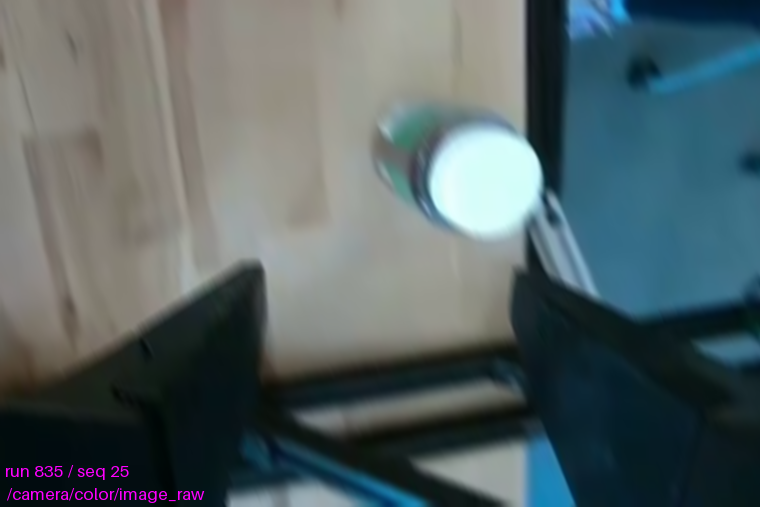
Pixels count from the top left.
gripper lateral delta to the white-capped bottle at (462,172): 1.7 inches to the right
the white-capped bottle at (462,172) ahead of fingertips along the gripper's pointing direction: 6.1 inches
